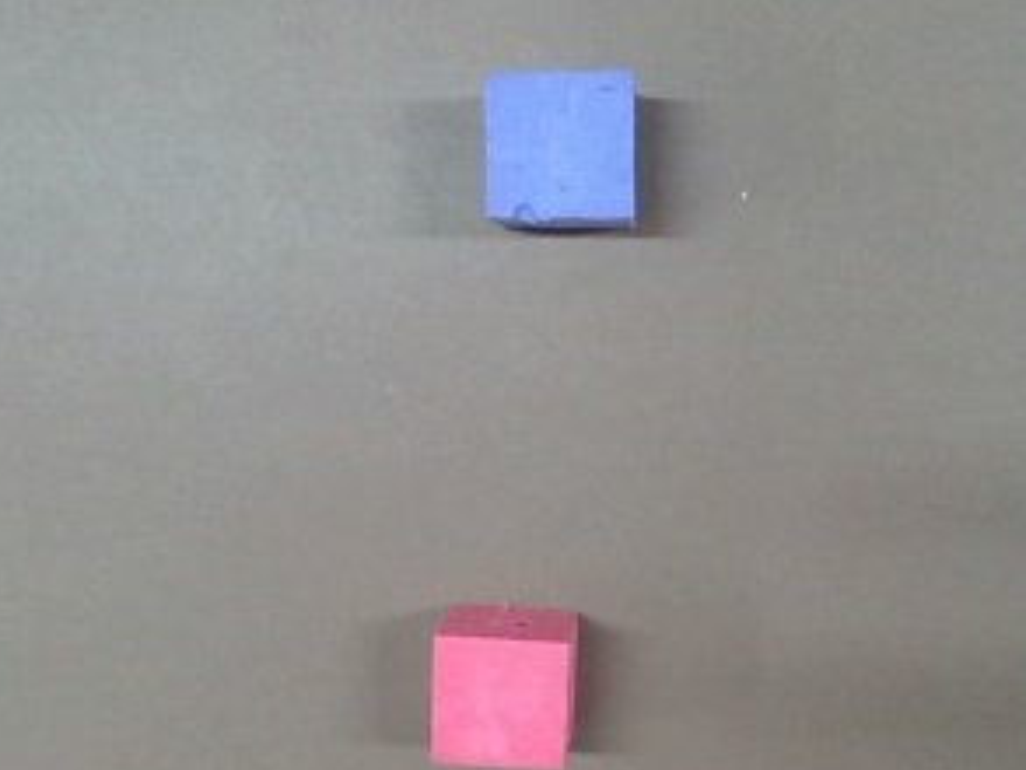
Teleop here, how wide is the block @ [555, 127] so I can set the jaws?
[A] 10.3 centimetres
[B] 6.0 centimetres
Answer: [B] 6.0 centimetres
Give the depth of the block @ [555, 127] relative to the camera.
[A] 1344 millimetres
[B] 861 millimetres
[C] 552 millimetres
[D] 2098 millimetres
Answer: [C] 552 millimetres
